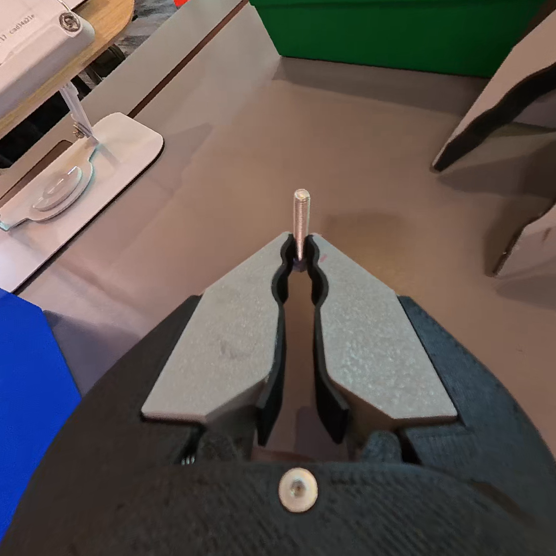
depth of the silver threaded bolt at pixel (x=301, y=215) (millimeters) = 116
far object pixel (x=101, y=396) vs pixel (x=359, y=235) = pixel (x=359, y=235)
estimated depth of pixel (x=67, y=298) (millimeters) = 282
